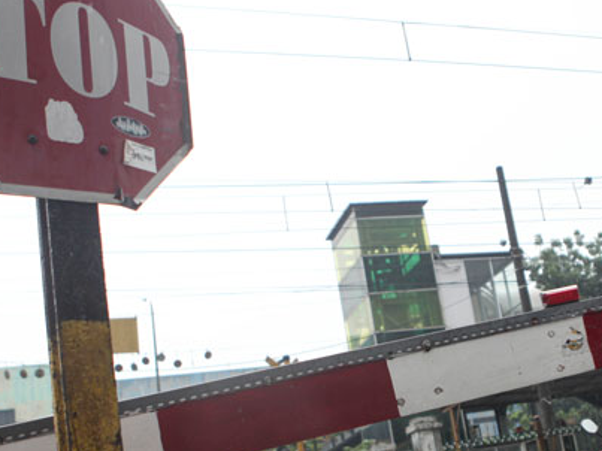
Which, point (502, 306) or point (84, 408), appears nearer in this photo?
point (84, 408)

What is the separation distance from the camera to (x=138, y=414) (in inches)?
125

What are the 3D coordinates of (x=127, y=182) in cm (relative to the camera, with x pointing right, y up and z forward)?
(-48, 12, 258)

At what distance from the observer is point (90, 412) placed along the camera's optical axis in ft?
7.55

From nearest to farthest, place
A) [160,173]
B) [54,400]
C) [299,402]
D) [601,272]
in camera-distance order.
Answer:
1. [54,400]
2. [160,173]
3. [299,402]
4. [601,272]

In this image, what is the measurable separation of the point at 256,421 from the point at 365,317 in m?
33.8

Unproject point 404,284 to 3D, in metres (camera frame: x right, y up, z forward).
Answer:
(4.35, -2.50, 36.71)

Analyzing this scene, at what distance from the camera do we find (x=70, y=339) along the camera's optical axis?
233 cm

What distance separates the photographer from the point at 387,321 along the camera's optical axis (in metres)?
36.4

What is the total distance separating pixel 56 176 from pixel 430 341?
5.83 ft

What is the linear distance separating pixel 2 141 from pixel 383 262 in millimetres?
34647

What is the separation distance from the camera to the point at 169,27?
116 inches

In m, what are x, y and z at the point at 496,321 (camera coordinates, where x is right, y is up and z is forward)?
(0.88, -0.43, 3.84)

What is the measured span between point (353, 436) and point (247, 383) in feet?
79.7

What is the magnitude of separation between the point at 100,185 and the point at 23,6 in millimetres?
531

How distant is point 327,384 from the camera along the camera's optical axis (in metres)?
3.42

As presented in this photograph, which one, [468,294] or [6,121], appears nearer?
[6,121]

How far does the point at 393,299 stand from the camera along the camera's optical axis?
36543mm

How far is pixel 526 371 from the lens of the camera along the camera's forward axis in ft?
12.3

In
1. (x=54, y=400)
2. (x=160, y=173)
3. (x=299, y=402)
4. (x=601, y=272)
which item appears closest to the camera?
(x=54, y=400)

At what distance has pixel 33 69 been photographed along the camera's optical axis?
2.51 meters

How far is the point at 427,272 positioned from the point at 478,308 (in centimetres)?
317
